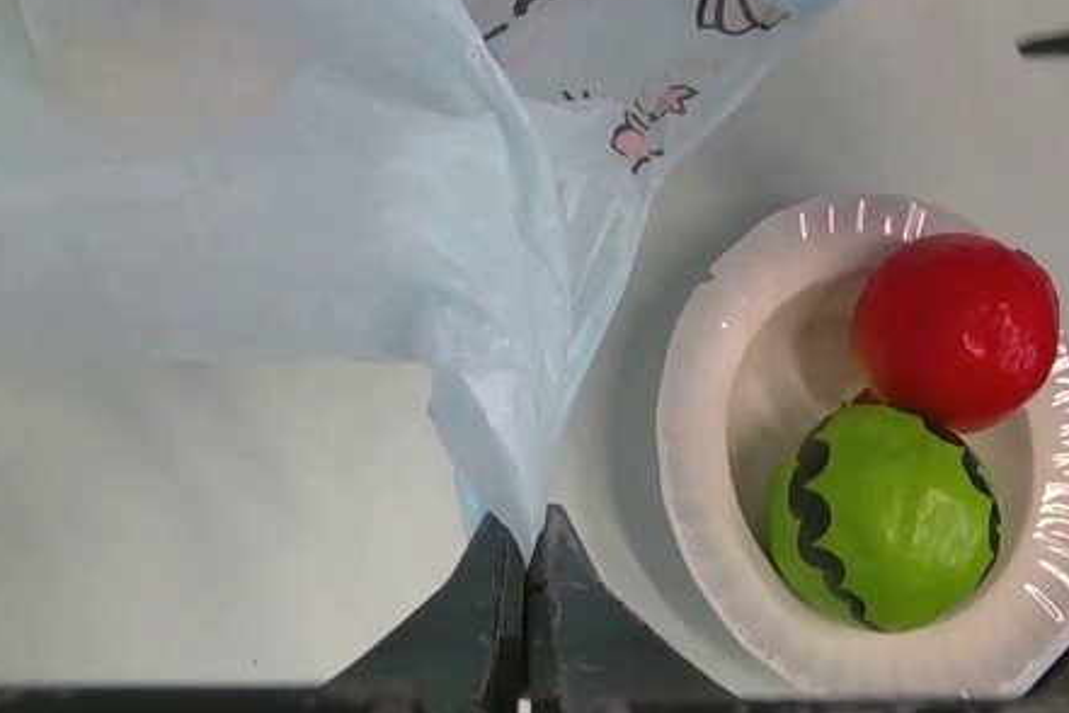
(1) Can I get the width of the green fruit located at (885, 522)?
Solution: approx. 0.077 m
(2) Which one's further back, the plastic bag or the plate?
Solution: the plate
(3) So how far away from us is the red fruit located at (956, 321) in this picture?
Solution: approx. 0.340 m
